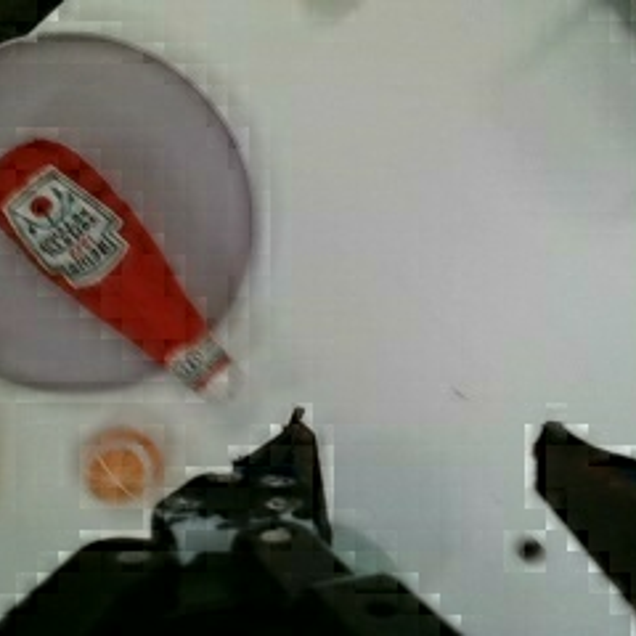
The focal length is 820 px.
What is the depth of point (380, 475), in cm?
57.3
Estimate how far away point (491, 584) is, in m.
0.572
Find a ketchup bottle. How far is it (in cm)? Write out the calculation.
Location: (59, 210)
Opposite edges: (7, 155), (227, 392)
Span in pixels = √((227 − 7)² + (392 − 155)²) = 323 px
Real span ≈ 21.8 cm
Depth = focal length × real span / span in pixels = 820 × 21.8 / 323 = 55.3 cm
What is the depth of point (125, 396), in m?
0.572
